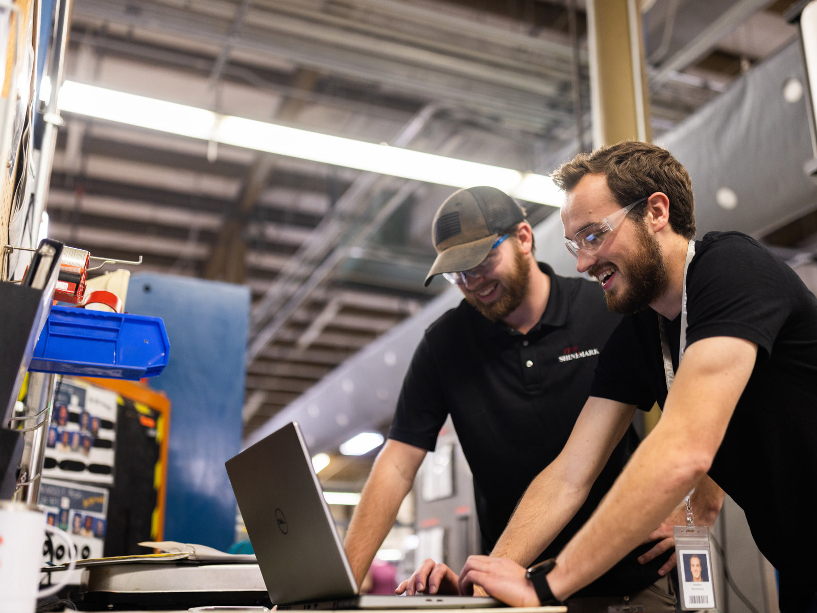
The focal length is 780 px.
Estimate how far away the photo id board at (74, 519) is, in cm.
253.9
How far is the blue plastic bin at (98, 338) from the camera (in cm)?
148.2
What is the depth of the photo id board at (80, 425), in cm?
260.4
